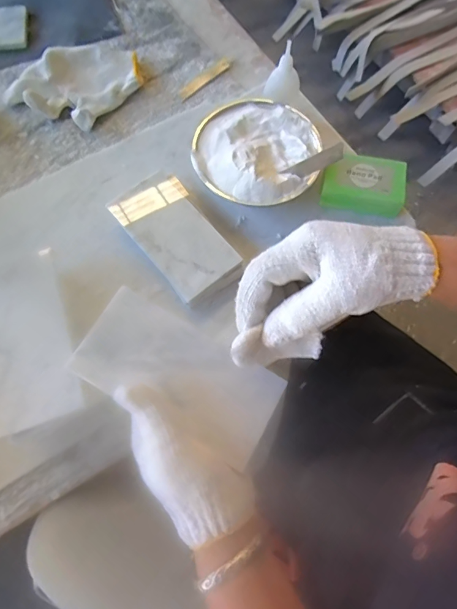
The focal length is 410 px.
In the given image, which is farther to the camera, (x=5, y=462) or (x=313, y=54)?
(x=313, y=54)

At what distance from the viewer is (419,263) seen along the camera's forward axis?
27.4 cm

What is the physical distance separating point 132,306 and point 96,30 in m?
0.494

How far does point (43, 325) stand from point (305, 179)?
12.52 inches

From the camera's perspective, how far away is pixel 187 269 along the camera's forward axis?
1.447ft

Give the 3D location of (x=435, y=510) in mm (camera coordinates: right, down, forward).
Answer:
(130, 129, 258)

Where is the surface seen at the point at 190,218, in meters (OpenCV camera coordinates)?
(-0.043, -0.096, 0.460)

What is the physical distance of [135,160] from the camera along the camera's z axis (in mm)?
510

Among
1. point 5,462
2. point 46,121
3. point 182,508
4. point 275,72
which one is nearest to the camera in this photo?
point 182,508

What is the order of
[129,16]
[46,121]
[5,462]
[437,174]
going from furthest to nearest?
[437,174] → [129,16] → [46,121] → [5,462]

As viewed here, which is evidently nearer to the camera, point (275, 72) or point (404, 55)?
point (275, 72)

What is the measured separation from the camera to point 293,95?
0.521 meters

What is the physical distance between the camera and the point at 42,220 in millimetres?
488

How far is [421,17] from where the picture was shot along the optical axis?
1.636 metres

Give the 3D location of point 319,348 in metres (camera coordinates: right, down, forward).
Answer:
(0.067, 0.032, 0.303)

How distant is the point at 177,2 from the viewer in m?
0.638

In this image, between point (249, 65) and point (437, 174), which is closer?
point (249, 65)

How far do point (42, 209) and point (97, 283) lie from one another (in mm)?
134

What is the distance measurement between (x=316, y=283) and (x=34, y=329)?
9.56 inches

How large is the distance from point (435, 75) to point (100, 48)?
146.9cm

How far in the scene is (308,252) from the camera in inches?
10.96

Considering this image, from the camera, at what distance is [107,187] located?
50.4cm

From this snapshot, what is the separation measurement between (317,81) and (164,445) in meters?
1.888
